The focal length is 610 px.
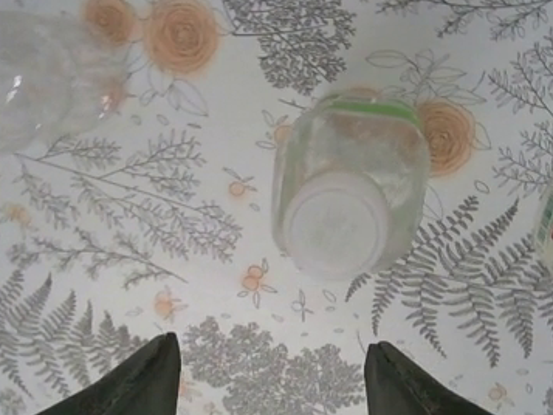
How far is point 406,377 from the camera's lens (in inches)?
4.38

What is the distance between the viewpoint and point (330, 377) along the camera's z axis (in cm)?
37.7

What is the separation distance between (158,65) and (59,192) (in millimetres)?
102

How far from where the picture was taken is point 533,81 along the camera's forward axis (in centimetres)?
31.2

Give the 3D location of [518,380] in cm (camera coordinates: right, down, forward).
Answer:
(14.4, 10.3, 35.4)

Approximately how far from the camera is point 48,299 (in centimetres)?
40.0

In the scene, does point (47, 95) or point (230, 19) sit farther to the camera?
point (230, 19)

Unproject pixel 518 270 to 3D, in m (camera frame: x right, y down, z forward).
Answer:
(0.135, 0.035, 0.337)

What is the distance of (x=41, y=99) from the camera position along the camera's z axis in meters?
0.277

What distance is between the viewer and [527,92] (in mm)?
314

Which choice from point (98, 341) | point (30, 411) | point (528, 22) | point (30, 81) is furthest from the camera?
point (30, 411)

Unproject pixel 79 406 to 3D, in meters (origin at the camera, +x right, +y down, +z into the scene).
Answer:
(-0.032, 0.032, 0.095)

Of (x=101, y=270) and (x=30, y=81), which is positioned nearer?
(x=30, y=81)

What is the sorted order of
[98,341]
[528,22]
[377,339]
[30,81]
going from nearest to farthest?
[30,81]
[528,22]
[377,339]
[98,341]

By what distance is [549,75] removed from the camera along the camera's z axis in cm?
31.0

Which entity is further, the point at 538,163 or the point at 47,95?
the point at 538,163

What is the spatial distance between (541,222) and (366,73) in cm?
11.8

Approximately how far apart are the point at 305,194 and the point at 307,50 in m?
0.164

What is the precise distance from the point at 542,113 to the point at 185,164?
0.195m

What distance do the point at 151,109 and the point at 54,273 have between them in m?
0.129

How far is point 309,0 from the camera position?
1.056 feet

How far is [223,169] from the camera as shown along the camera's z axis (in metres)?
0.354

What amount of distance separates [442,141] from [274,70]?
97mm
